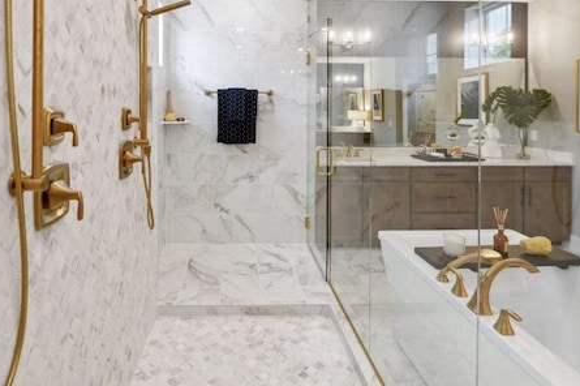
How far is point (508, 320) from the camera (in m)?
1.136
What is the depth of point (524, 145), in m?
1.055
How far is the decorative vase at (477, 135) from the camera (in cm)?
122.9
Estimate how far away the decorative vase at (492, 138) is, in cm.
116.6
